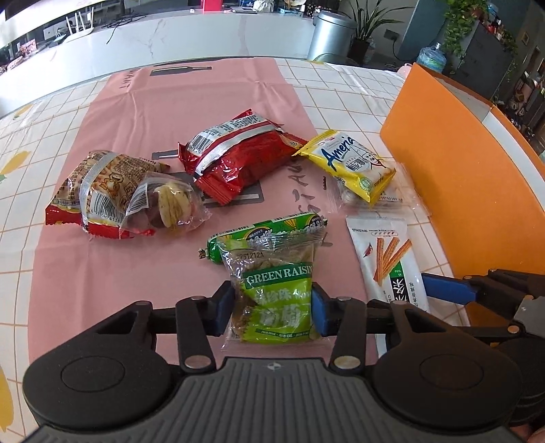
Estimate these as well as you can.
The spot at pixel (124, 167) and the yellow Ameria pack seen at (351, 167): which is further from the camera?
The yellow Ameria pack seen at (351, 167) is further away.
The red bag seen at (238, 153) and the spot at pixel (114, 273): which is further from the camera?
The red bag seen at (238, 153) is further away.
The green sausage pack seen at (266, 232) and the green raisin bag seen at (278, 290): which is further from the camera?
The green sausage pack is further away.
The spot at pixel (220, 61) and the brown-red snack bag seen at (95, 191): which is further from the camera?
The spot at pixel (220, 61) is further away.
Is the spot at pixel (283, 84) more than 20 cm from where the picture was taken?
yes
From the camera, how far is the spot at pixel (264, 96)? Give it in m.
The spot at pixel (264, 96) sits about 0.306 m away.
